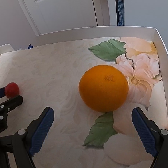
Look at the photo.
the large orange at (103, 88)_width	5 cm.
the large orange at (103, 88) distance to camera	11 cm.
